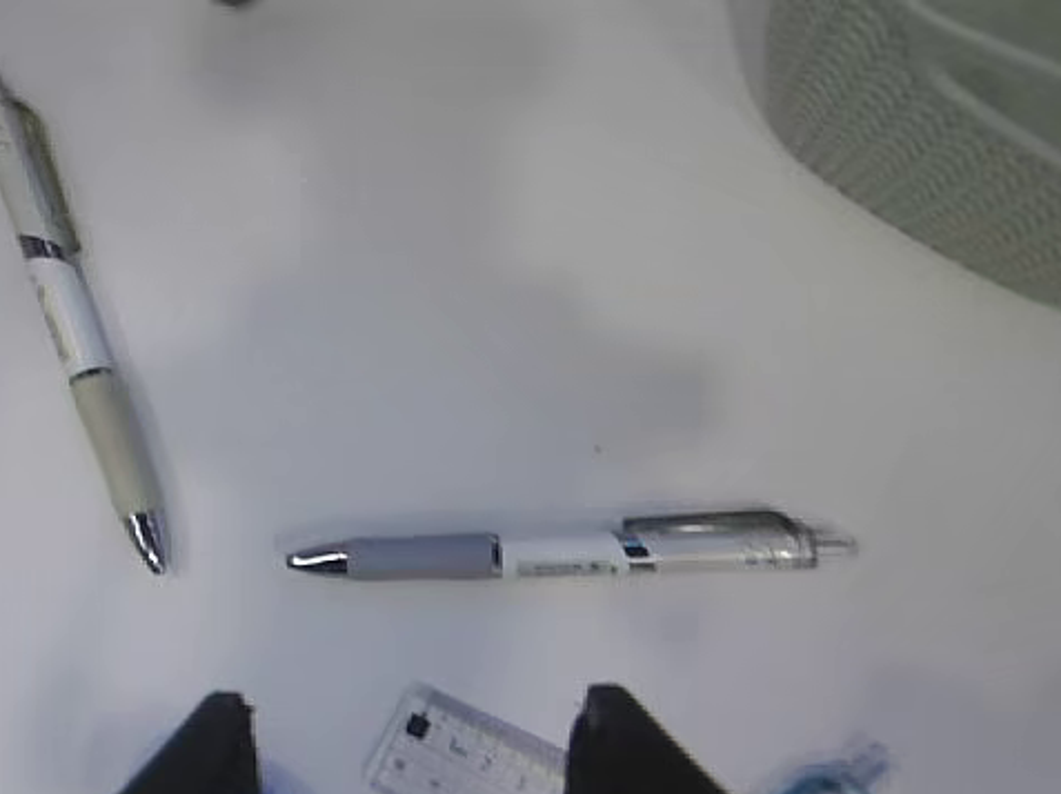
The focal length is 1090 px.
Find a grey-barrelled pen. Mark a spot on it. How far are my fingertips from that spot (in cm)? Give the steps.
Where the fingertips would meet: pixel (407, 721), depth ~ 12.1 cm
Grey-barrelled pen: pixel (570, 550), depth ~ 28.4 cm
Forward = object depth - fingertip depth = 28.4 - 12.1 = 16.3 cm
Right of the fingertips ~ 4.1 cm
Down from the fingertips ~ -1.0 cm
Straight-line distance = sqrt(forward**2 + right**2 + down**2) = sqrt(16.3**2 + 4.1**2 + (-1.0)**2) = 16.8 cm
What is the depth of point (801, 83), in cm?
27.4
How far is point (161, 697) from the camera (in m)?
0.285
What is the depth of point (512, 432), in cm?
29.7
